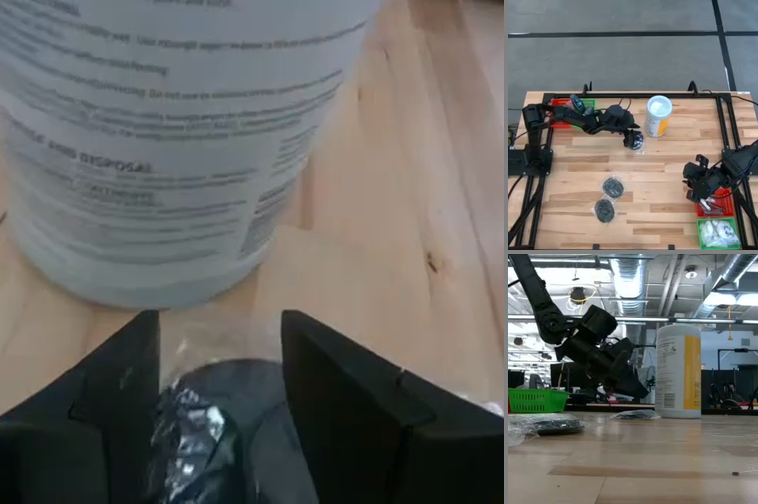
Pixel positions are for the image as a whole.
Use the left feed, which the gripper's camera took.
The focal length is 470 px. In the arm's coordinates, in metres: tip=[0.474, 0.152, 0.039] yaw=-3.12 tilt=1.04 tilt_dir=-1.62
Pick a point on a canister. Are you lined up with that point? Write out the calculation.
Canister: pixel (168, 146)
Where the gripper would land, going straight down: (203, 401)
Error right in the picture: about -0.016 m
Error up in the picture: about 0.028 m
Picture right, in the arm's axes = (cos(yaw), sin(yaw)) = (cos(-3.12), sin(-3.12)) = (-1.000, -0.022)
Picture up, in the arm's axes = (-sin(yaw), cos(yaw)) = (0.022, -1.000)
Move = error right * picture right + error up * picture up = -0.016 * (-1.000, -0.022) + 0.028 * (0.022, -1.000) = (0.017, -0.028) m
Goal = tip + move = (0.474, 0.152) + (0.017, -0.028) = (0.491, 0.124) m
Distance to move = sqrt(0.017^2 + (-0.028)^2) = 0.033 m
Lined up (within 0.02 m)? 0.033 >= 0.02, so no
